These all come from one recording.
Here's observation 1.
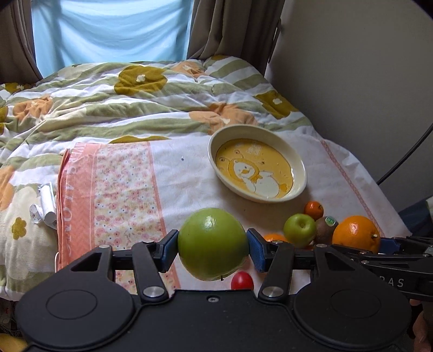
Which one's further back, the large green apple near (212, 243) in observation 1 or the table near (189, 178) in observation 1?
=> The table is further away.
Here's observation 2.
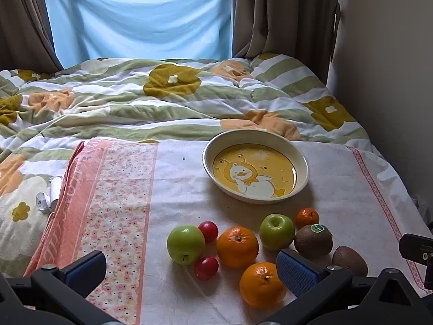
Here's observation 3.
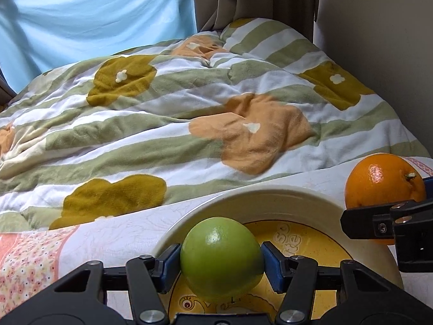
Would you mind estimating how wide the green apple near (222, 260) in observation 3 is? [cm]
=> It measures about 4.6cm.
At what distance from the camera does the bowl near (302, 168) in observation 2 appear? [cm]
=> About 46.9cm from the camera.
